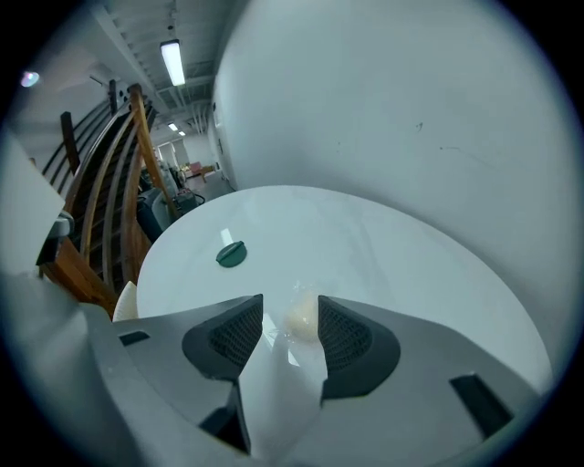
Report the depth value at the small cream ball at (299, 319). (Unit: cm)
Looks like 14.3 cm.
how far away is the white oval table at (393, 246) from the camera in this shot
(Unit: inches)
8.4 in from the camera.
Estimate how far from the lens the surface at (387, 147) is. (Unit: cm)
Roughly 29.1 cm.
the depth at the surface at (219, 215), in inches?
14.4 in or so.
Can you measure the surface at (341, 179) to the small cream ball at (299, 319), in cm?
It's about 47.2 cm.
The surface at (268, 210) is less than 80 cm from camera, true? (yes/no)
Yes.
